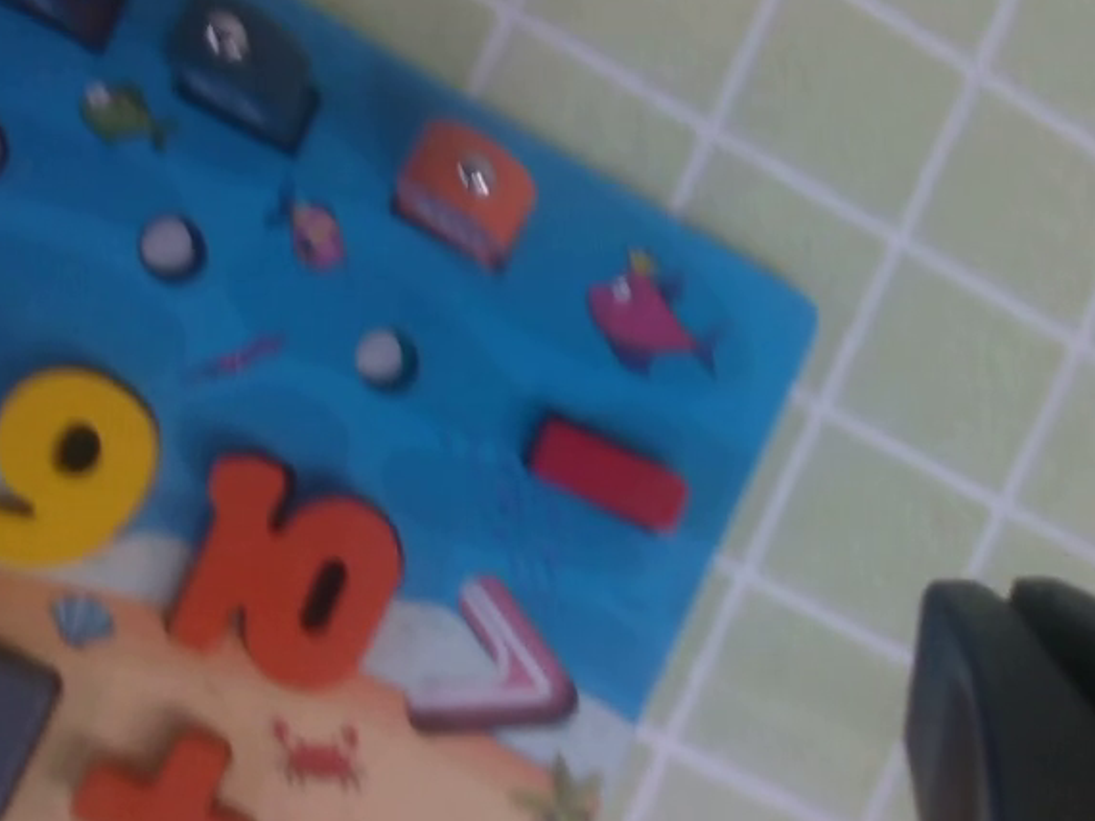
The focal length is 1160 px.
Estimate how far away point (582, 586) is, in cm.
24.3
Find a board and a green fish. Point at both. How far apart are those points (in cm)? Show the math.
Board: pixel (357, 461), depth ≈ 23.3 cm
Green fish: pixel (116, 108), depth ≈ 22.3 cm
Difference across the image ≈ 8.1 cm
Depth difference = 23.3 − 22.3 = 1.0 cm
Distance = √(difference across the image² + depth difference²) = √(8.1² + 1.0²) = 8.2 cm
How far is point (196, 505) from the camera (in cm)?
22.8
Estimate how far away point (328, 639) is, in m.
0.229
